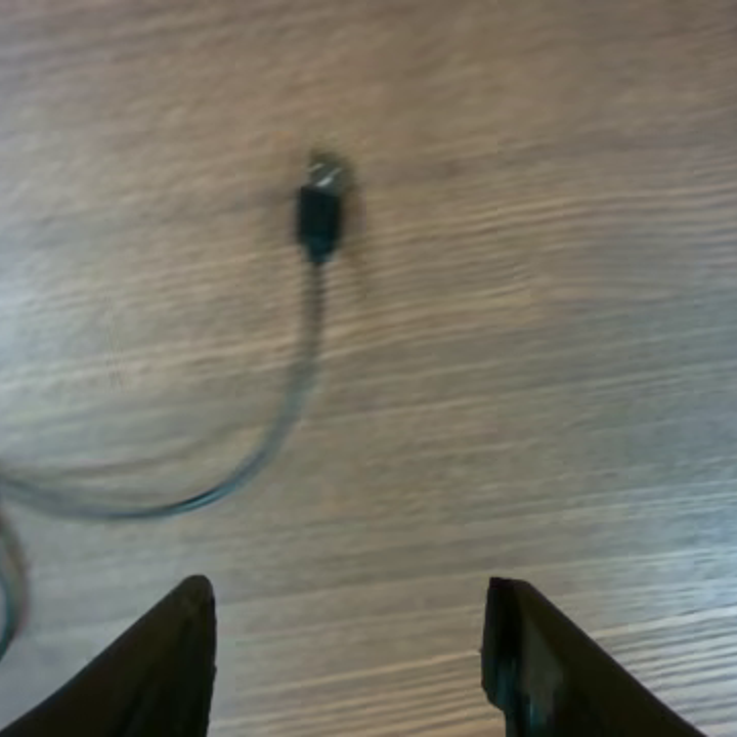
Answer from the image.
How close are the fingertips to the small plug connector at (318, 224), distance-wise?
(A) 74mm
(B) 510mm
(C) 268mm
(D) 141mm
Answer:
D
